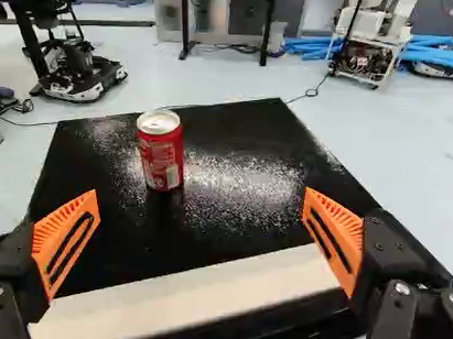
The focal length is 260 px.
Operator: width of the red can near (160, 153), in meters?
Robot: My estimate is 0.054m.
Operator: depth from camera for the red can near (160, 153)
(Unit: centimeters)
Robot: Around 33.1cm.
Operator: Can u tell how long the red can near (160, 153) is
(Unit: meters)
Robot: That's around 0.115m.
